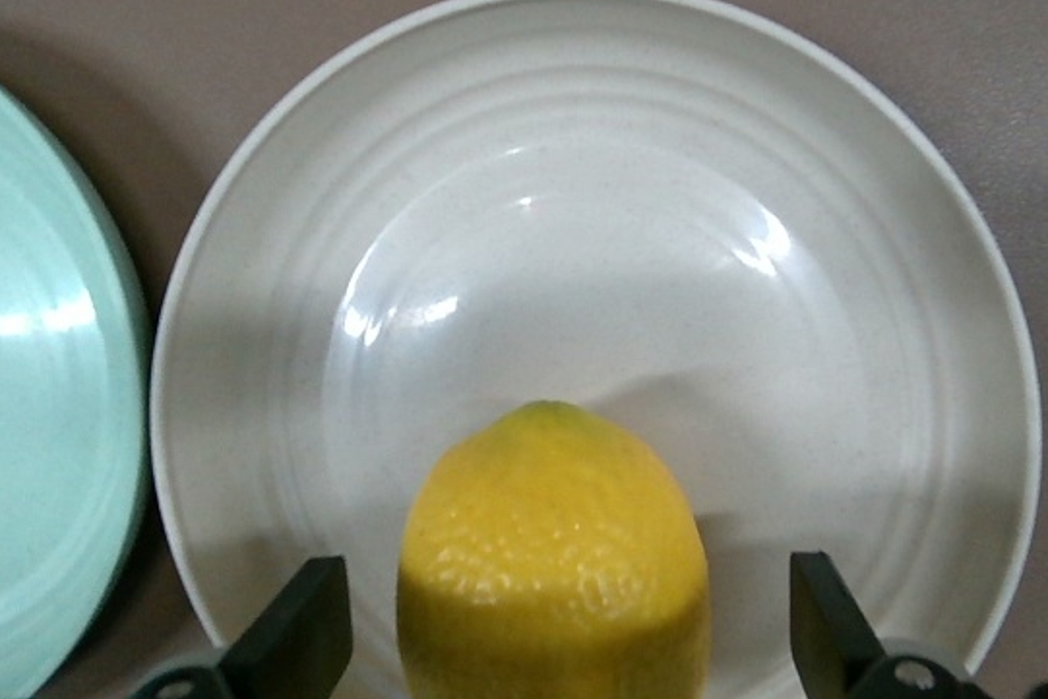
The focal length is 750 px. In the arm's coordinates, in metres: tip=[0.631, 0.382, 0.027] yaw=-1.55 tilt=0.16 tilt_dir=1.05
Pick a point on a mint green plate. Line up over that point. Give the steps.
Mint green plate: at (70, 312)
Going straight down, the gripper lands at: (571, 564)
Error right in the picture ≈ -0.136 m
Error up in the picture ≈ 0.055 m
Picture right, in the arm's axes = (cos(yaw), sin(yaw)) = (cos(-1.55), sin(-1.55)) = (0.021, -1.000)
Picture up, in the arm's axes = (-sin(yaw), cos(yaw)) = (1.000, 0.021)
Move = error right × picture right + error up × picture up = -0.136 × (0.021, -1.000) + 0.055 × (1.000, 0.021) = (0.052, 0.137) m
Goal = tip + move = (0.631, 0.382) + (0.052, 0.137) = (0.683, 0.519) m
Length of the move = √(0.052² + 0.137²) = 0.147 m
Lined up before moving (within 0.02 m)? 0.147 ≥ 0.02, so no
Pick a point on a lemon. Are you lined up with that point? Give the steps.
Lemon: at (553, 597)
Going straight down, the gripper lands at: (571, 564)
Error right in the picture ≈ 0.005 m (as if seen from straight overhead; perspective puts the point's pixel left of the landing spot)
Error up in the picture ≈ 0.011 m (as if seen from straight overhead; perspective puts the point's pixel below the landing spot)
Picture right, in the arm's axes = (cos(yaw), sin(yaw)) = (cos(-1.55), sin(-1.55)) = (0.021, -1.000)
Picture up, in the arm's axes = (-sin(yaw), cos(yaw)) = (1.000, 0.021)
Move = error right × picture right + error up × picture up = 0.005 × (0.021, -1.000) + 0.011 × (1.000, 0.021) = (0.011, -0.005) m
Goal = tip + move = (0.631, 0.382) + (0.011, -0.005) = (0.642, 0.377) m
Length of the move = √(0.011² + (-0.005)²) = 0.012 m
Lined up (within 0.02 m)? 0.012 < 0.02, so yes
